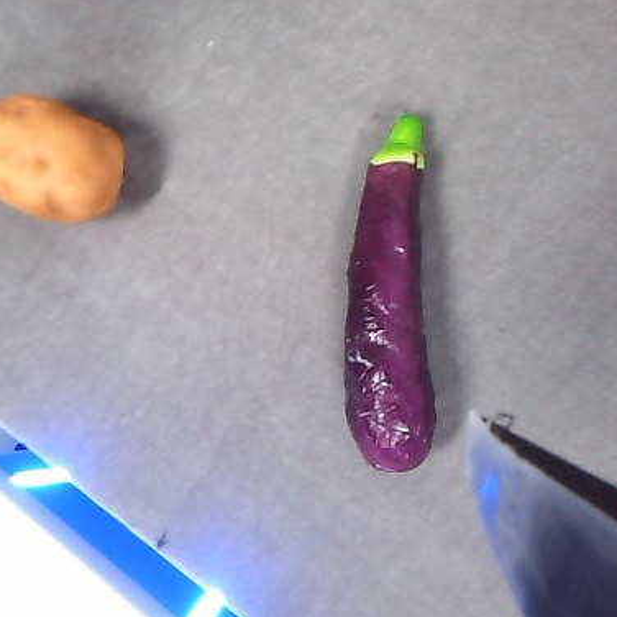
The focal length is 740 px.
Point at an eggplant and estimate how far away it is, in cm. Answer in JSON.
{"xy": [389, 304], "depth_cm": 34.2}
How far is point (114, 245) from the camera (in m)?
0.416
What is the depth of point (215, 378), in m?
0.396
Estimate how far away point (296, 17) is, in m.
0.396
